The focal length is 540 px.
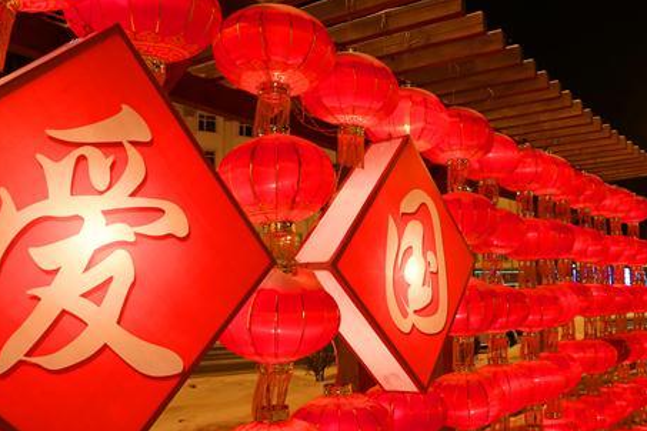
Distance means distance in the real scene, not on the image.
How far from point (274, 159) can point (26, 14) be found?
1762 millimetres

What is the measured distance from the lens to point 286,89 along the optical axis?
2.75 metres

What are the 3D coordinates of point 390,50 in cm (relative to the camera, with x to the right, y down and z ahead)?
(56, -131, 428)

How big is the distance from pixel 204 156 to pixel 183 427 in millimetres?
7363

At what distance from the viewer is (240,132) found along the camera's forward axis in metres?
34.8

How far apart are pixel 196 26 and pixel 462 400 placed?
8.80 ft

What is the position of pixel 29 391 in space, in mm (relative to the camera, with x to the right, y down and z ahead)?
(-747, 468, 1641)

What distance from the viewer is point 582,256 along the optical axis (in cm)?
526

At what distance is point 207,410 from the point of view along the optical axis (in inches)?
388

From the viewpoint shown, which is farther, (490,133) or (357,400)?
(490,133)

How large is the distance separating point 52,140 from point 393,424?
2347mm

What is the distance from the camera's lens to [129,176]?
1.92m

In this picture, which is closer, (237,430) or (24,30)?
(237,430)

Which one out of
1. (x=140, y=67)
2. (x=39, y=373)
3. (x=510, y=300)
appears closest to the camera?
(x=39, y=373)

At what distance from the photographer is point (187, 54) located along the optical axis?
2524 millimetres

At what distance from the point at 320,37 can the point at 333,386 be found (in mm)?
1847

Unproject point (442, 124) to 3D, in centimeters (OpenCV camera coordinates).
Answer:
(80, -61, 351)

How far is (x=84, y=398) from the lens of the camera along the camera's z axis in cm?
172

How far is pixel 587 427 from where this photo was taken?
4.98 metres

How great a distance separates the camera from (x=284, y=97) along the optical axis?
9.20 ft

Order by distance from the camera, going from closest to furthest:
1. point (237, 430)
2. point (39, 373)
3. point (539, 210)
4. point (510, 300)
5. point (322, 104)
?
1. point (39, 373)
2. point (237, 430)
3. point (322, 104)
4. point (510, 300)
5. point (539, 210)

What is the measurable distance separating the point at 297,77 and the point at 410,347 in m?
1.44

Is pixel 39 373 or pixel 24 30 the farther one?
pixel 24 30
